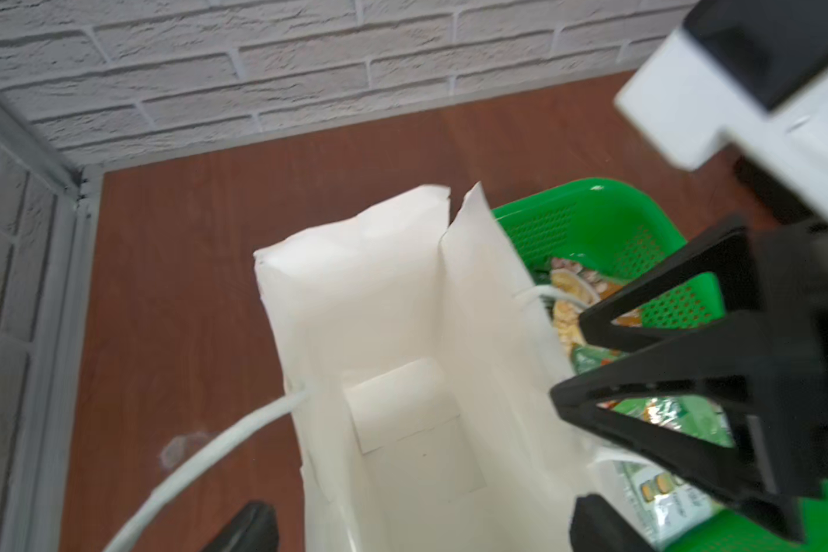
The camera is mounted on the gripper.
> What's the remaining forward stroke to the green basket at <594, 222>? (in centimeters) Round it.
Around 37 centimeters
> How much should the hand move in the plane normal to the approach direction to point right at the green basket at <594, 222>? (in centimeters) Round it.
Right 19 centimeters, down 6 centimeters
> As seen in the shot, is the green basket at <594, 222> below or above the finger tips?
Above
